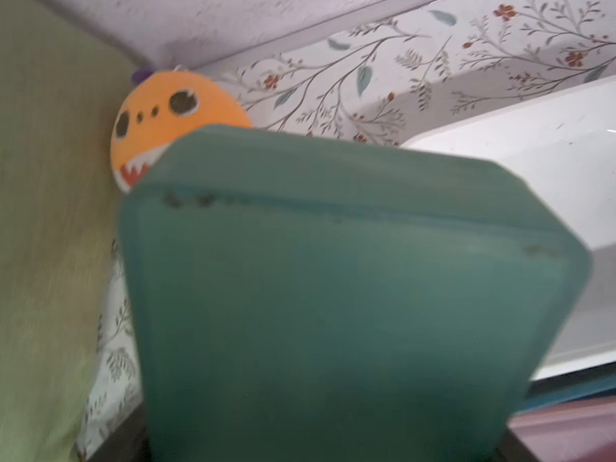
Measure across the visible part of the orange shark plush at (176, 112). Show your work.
Real size ≈ 9.4 cm
Edge pixels: (110, 148), (221, 89)
Size in the image = √((221 − 110)² + (148 − 89)²) = 126 px
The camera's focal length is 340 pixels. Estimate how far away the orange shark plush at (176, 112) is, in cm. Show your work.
Distance = focal length × real size / size in the image = 340 × 9.4 / 126 = 25.4 cm
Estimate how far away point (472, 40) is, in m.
0.324
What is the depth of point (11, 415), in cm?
22.2
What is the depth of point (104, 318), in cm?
31.9
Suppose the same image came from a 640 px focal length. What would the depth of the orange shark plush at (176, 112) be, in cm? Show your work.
Distance = focal length × real size / size in the image = 640 × 9.4 / 126 = 47.7 cm
